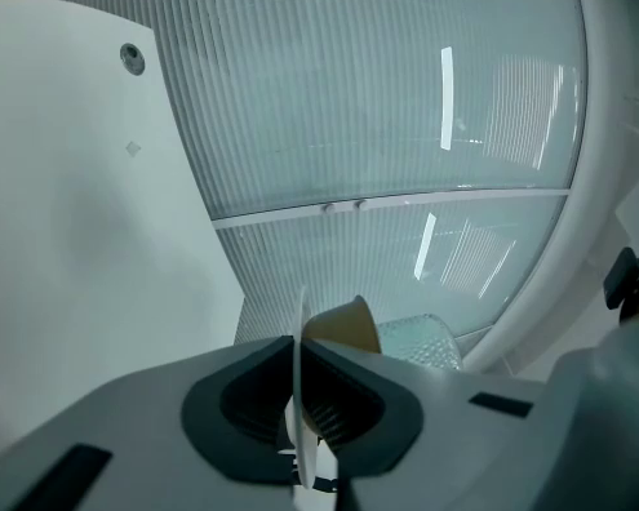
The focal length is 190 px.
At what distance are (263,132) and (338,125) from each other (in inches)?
7.48

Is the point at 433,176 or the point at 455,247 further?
the point at 455,247

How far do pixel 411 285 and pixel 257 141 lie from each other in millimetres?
820

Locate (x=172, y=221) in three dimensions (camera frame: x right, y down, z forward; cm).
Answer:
(-28.2, -6.6, 31.0)

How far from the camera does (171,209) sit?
1.007ft

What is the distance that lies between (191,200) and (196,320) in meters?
0.27

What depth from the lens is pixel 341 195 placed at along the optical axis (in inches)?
22.04

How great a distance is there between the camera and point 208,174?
0.47 meters

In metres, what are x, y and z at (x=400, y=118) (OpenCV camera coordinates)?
(0.222, -0.356, 0.434)

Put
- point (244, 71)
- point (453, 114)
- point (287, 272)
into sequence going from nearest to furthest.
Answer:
point (244, 71), point (453, 114), point (287, 272)

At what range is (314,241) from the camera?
0.65 m

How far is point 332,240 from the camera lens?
0.65 metres

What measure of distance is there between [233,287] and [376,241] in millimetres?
502

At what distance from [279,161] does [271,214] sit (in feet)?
0.49

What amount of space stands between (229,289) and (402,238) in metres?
0.60

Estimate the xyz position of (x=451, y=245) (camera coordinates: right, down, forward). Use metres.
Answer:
(0.540, -0.036, 0.733)

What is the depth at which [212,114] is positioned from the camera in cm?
37.4

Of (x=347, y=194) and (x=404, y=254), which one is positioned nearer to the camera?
(x=347, y=194)

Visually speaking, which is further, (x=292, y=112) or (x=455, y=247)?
(x=455, y=247)

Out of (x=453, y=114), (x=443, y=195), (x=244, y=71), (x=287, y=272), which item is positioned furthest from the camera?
(x=287, y=272)

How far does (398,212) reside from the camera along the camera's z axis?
610mm

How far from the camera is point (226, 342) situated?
481 mm

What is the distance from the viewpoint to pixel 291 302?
82.6 centimetres
